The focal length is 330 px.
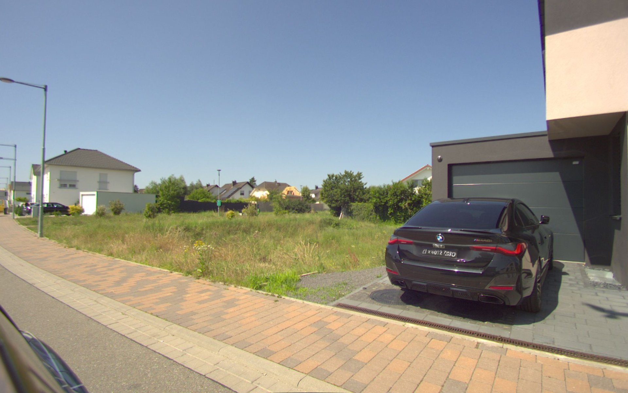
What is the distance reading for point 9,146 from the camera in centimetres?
2884

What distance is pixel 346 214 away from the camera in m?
45.5

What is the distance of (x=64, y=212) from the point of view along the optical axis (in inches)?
1310

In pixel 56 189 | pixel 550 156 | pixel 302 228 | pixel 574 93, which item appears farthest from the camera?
pixel 56 189

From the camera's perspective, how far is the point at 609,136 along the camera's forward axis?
21.4 ft

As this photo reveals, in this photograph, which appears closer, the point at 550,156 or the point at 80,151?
the point at 550,156

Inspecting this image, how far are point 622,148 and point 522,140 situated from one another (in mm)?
1702

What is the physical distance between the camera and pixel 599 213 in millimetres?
6610

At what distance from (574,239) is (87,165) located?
46985 millimetres

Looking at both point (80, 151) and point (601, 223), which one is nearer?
point (601, 223)

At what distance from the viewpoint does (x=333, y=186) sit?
153 ft

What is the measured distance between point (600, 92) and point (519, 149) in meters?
2.40

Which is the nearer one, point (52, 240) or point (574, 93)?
point (574, 93)

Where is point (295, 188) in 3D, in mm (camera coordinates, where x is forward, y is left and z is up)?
(78794, 3388, 1636)

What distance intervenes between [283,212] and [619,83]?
2944 centimetres

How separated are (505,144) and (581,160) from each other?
145 cm

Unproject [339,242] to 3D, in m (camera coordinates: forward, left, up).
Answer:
(23.97, -2.19, -3.33)

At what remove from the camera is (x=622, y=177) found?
20.0ft

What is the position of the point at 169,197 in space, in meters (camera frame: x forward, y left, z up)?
(37.18, 15.88, -0.29)

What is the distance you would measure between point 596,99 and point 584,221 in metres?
2.93

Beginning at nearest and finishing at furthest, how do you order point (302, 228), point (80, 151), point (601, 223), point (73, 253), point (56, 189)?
point (601, 223), point (73, 253), point (302, 228), point (56, 189), point (80, 151)

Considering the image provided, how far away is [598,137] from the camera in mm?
6623

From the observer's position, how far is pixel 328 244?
2303cm
